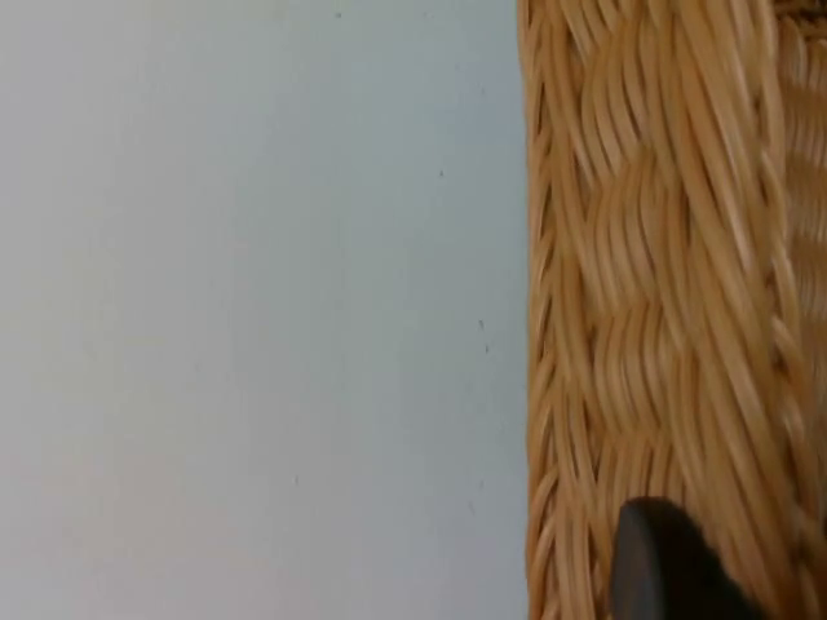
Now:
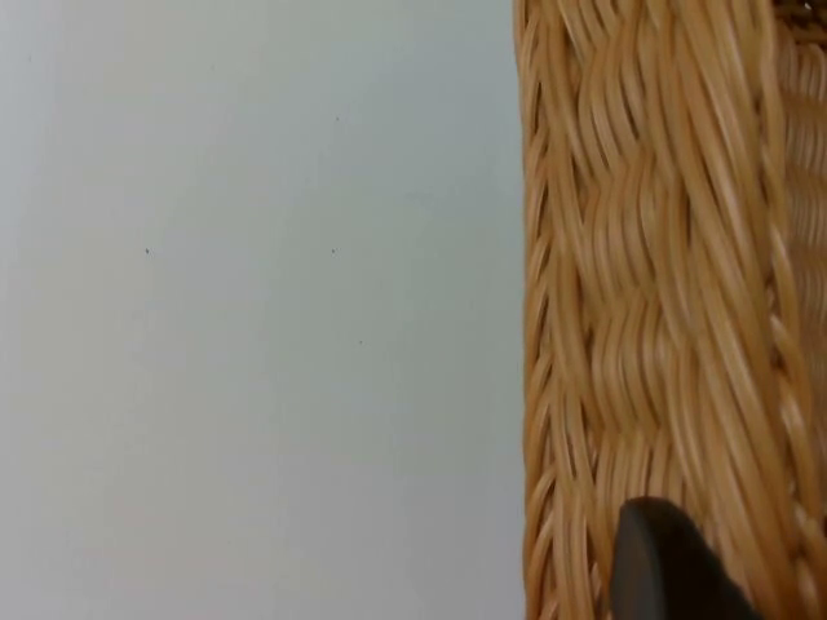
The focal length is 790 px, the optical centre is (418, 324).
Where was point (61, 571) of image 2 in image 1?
out of view
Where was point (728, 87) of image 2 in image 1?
moved
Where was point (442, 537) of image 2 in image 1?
out of view
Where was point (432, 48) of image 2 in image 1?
[39, 434]
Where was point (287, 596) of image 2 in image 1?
out of view
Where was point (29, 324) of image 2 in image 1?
out of view
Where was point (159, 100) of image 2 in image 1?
out of view
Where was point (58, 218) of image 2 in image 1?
out of view
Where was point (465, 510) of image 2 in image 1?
out of view
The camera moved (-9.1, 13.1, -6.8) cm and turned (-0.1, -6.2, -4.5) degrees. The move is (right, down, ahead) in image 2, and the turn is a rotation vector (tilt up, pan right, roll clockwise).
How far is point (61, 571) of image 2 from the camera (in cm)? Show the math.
Same point in image 1: out of view, so can't triangulate
Estimated depth ≈ 21.9 cm
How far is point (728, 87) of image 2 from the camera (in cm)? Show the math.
Same point in image 1: it moved, so can't triangulate
Estimated depth ≈ 11.7 cm
